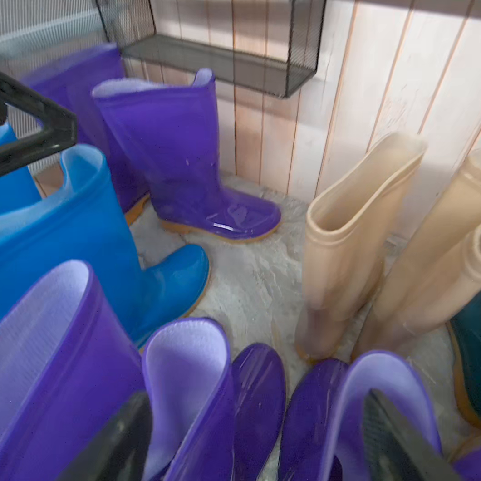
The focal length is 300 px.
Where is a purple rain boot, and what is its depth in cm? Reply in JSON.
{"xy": [163, 120], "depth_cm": 41.6}
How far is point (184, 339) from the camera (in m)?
0.172
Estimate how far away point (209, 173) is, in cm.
50.3
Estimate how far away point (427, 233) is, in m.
0.333
